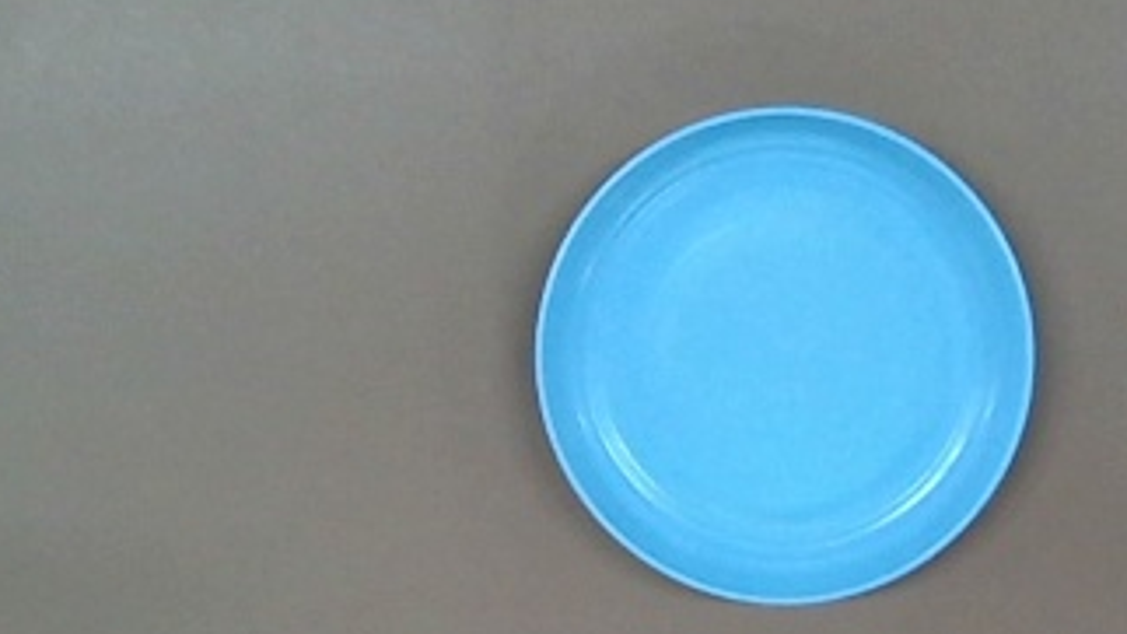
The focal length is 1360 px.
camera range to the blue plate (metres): 0.56
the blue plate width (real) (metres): 0.20
